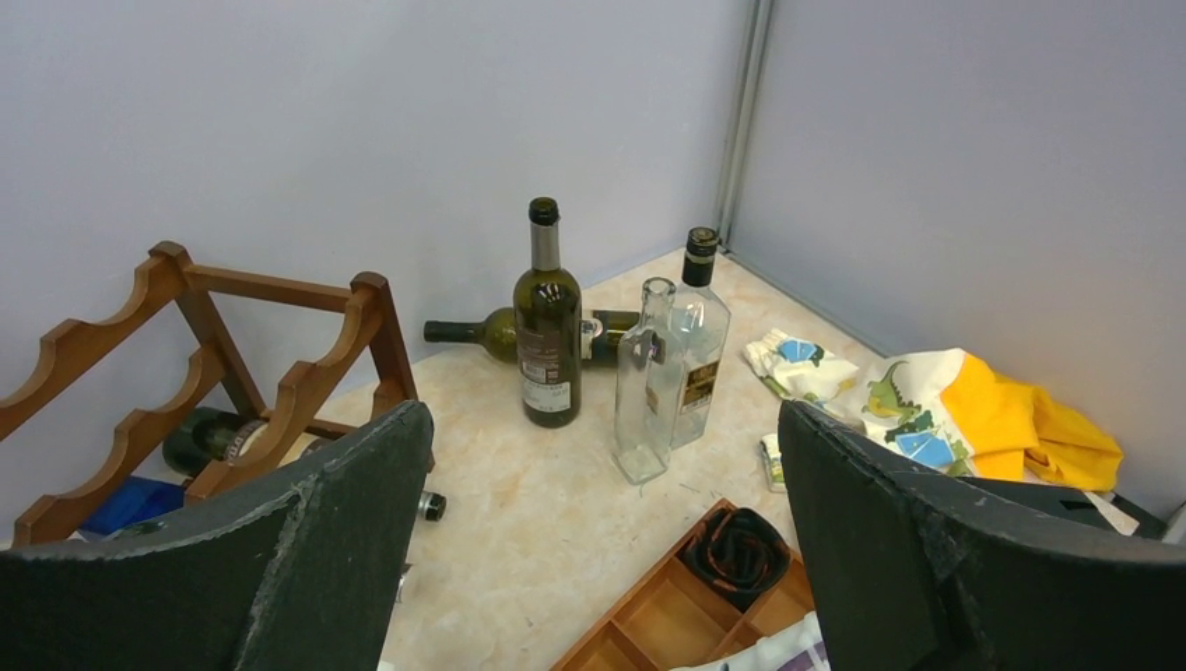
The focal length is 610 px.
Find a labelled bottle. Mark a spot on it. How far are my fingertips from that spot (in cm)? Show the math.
Where the fingertips would meet: at (602, 414), depth ≈ 14.9 cm
Labelled bottle: at (546, 304), depth ≈ 62.7 cm
Ahead = object depth − fingertip depth = 62.7 − 14.9 = 47.8 cm
Right of the fingertips ≈ -5.9 cm
Down from the fingertips ≈ -5.2 cm
Distance = √(ahead² + right² + down²) = √(47.8² + (-5.9)² + (-5.2)²) = 48.4 cm
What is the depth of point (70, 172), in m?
0.509
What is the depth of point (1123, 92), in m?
0.590
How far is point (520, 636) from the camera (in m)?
0.560
